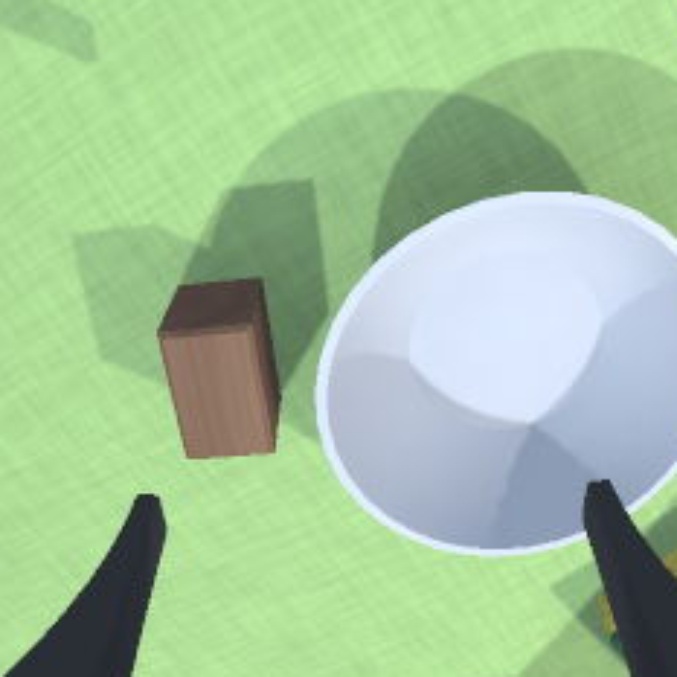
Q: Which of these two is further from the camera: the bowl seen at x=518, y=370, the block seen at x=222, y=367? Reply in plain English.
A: The bowl is the farther one.
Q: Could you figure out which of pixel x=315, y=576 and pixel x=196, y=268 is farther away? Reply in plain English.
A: It's pixel x=315, y=576.
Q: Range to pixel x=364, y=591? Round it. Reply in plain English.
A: Looks like 29 cm.
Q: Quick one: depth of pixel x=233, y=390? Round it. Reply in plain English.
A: 21 cm.
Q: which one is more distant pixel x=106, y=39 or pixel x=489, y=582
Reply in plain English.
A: My answer is pixel x=489, y=582.
